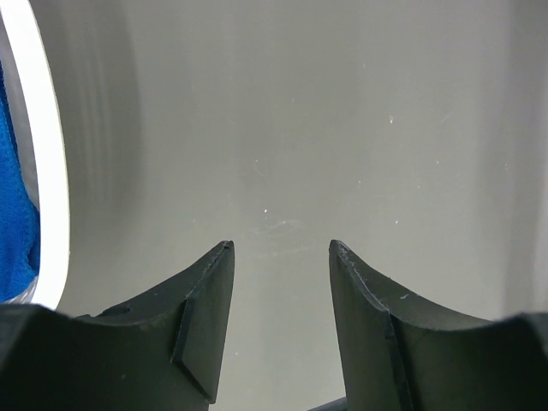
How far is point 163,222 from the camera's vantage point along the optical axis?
0.27 metres

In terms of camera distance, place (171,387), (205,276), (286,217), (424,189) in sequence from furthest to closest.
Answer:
(424,189)
(286,217)
(205,276)
(171,387)

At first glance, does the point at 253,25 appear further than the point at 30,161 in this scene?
Yes

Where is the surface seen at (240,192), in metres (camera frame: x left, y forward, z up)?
(0.033, 0.289, 0.012)

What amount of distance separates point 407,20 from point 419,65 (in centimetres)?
4.4

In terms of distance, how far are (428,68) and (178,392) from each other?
36.3 centimetres

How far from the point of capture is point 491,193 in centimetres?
39.9

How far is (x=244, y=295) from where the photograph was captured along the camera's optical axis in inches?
12.14

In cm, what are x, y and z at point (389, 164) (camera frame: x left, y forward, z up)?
(-11.2, 33.9, 4.2)

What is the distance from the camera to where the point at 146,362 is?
2.24 inches

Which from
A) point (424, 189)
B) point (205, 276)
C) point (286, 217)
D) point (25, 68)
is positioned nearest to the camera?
point (205, 276)

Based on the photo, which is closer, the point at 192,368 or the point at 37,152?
the point at 192,368

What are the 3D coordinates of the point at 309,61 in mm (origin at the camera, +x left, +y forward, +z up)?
(-27, 291, 126)

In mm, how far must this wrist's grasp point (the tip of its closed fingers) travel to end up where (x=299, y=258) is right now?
176

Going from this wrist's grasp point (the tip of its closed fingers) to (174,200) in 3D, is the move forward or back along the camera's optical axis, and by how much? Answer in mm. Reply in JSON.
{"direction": "forward", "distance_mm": 122}

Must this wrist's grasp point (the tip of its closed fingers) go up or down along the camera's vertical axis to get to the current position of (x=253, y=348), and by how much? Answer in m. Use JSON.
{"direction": "down", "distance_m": 0.119}

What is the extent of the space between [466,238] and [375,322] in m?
0.38

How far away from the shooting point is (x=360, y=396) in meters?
0.09

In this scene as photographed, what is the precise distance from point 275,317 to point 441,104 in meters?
0.28

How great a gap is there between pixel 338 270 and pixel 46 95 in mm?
157

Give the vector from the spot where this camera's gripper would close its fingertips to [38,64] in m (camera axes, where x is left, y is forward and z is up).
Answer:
(0.114, 0.006, 0.085)

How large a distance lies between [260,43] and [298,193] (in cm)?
13.2

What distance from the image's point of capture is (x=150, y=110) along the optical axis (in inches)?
9.96

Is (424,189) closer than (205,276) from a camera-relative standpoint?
No

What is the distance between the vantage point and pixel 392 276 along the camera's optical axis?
367 mm

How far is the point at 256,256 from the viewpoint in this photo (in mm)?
305

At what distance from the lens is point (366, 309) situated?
84 millimetres
